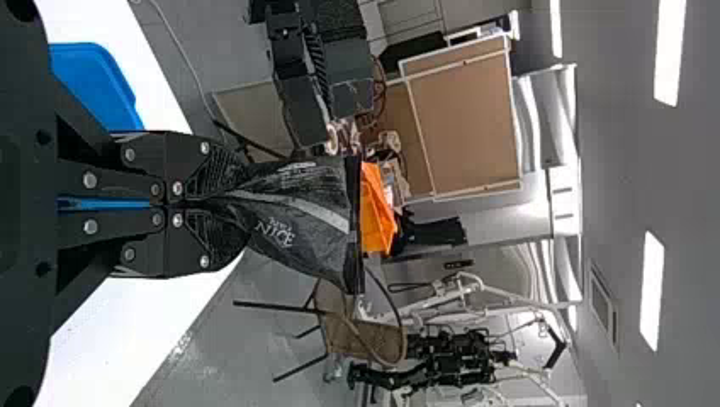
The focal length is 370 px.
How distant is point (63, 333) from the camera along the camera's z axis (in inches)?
16.77

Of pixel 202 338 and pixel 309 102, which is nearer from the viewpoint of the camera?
pixel 309 102

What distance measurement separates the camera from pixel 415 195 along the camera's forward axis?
387.8cm

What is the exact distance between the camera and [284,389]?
2.205m

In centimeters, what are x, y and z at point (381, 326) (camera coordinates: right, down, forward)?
(9.0, 73.1, 215.7)

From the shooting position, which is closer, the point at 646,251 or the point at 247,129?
the point at 247,129

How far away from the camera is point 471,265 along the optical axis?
4.959m

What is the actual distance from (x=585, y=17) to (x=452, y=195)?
2403 mm

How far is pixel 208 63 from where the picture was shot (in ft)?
6.855

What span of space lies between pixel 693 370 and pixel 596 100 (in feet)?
8.625

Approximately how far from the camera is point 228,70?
89.49 inches

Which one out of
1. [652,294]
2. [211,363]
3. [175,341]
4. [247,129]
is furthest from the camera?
[652,294]

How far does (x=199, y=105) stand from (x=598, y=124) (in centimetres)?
393.0

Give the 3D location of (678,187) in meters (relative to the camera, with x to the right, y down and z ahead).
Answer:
(2.374, -0.110, 2.776)

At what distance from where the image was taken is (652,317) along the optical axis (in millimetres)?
3300

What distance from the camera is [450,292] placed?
3.458m

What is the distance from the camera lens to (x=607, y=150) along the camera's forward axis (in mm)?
3834

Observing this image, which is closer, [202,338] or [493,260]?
[202,338]

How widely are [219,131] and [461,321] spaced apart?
11.959ft

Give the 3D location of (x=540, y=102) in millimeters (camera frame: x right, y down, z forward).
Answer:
(1843, -1048, 3865)

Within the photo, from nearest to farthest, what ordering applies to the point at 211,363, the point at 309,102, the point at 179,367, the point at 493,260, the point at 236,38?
the point at 309,102, the point at 179,367, the point at 211,363, the point at 236,38, the point at 493,260

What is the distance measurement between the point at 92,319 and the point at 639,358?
4.851 metres

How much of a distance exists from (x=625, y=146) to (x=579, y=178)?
29.16 inches
